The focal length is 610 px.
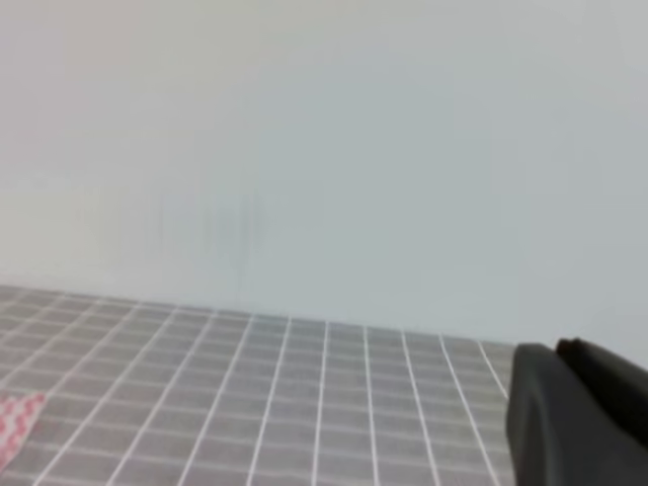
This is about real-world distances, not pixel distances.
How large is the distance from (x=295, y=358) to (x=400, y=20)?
32.9 centimetres

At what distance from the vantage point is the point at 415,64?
0.573 metres

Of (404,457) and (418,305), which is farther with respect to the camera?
(418,305)

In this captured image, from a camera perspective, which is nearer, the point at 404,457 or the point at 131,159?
the point at 404,457

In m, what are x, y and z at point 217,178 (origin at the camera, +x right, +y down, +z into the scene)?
(-0.098, -0.084, 0.629)

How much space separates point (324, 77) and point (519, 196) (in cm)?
22.1

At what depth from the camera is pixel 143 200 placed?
2.122 ft

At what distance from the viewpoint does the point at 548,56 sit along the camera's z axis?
561 mm

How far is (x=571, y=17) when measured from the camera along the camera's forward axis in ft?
1.804

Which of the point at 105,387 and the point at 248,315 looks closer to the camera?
the point at 105,387

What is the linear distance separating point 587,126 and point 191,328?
0.431 metres

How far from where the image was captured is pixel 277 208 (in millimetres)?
632

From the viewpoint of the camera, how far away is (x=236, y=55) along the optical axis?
590 millimetres

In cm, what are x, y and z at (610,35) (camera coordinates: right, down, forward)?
(26.4, -20.1, 55.2)

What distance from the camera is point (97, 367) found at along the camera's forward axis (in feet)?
1.764

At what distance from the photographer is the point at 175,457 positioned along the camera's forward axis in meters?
0.429

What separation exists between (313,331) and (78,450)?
291 mm
